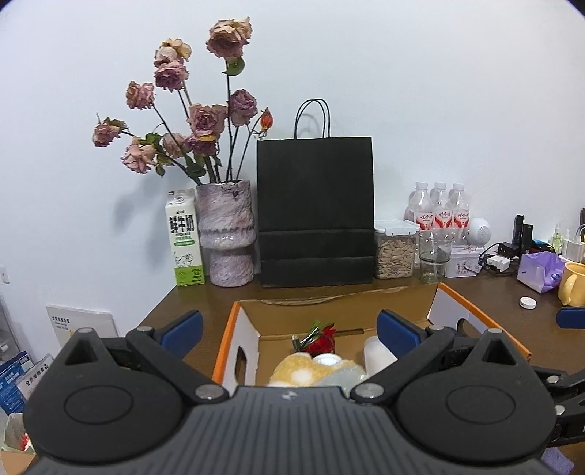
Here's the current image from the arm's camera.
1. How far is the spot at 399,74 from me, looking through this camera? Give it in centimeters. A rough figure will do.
59 centimeters
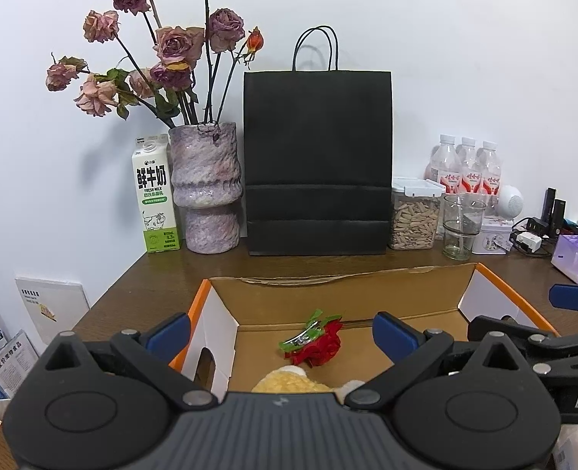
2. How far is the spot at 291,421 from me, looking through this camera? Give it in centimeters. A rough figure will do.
5 centimeters
